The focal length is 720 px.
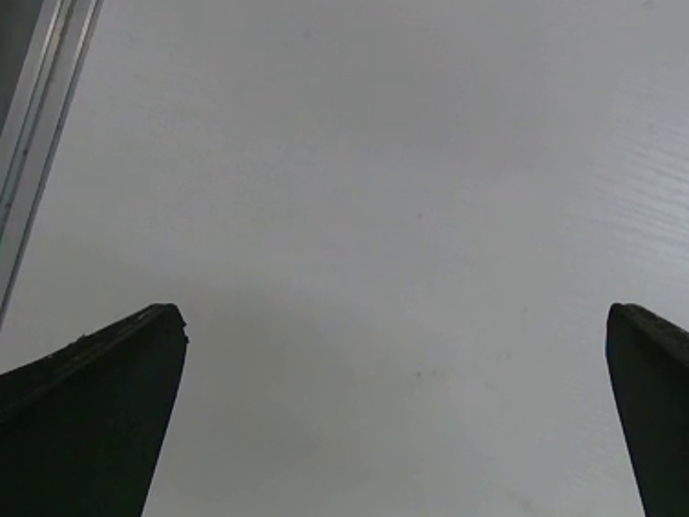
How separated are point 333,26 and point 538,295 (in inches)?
6.07

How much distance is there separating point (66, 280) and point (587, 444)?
9.96 inches

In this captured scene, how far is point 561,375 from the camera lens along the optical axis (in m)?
0.307

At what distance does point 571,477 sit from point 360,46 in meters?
0.215

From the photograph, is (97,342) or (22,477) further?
(97,342)

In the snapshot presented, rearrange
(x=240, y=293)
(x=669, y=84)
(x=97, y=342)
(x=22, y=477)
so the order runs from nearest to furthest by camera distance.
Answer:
1. (x=22, y=477)
2. (x=97, y=342)
3. (x=669, y=84)
4. (x=240, y=293)

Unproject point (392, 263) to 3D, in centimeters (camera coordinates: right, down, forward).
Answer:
(2.2, 0.2, 32.3)

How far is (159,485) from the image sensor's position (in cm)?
34.3

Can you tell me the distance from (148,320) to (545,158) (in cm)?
21.8

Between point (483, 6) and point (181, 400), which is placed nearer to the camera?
point (483, 6)

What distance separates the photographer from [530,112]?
0.311m

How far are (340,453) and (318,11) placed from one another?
203 millimetres

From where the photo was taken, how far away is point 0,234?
398 mm

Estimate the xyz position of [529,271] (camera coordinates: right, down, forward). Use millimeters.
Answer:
(82, 6, 310)

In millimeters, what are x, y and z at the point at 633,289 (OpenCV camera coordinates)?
(126, 14, 301)

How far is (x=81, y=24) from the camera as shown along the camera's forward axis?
368 mm

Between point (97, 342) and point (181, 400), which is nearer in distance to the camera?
point (97, 342)

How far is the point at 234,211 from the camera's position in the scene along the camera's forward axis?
1.109 feet

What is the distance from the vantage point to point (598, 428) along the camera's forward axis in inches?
11.95

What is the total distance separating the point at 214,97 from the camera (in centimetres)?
34.1

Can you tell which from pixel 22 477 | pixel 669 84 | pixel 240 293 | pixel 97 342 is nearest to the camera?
pixel 22 477

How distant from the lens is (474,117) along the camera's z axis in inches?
12.45

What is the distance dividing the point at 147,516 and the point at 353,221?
0.167 metres
